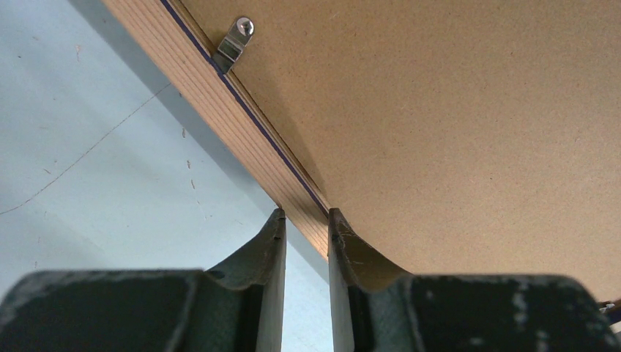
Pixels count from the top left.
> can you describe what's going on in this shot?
a dark two-fingered gripper is reaching in from the bottom of the view, with its tips by the edge of a flat brown board that has a light wooden border. a small shiny metal piece is fastened near that edge. the surface beside it is pale bluish-white, with a thin line and some little brown marks on it.
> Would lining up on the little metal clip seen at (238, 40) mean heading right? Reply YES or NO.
NO
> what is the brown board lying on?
it's lying on a pale, bluish-white surface.
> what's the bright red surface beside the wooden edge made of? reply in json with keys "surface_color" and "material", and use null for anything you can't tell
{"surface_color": "pale bluish-white, not bright red", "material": null}
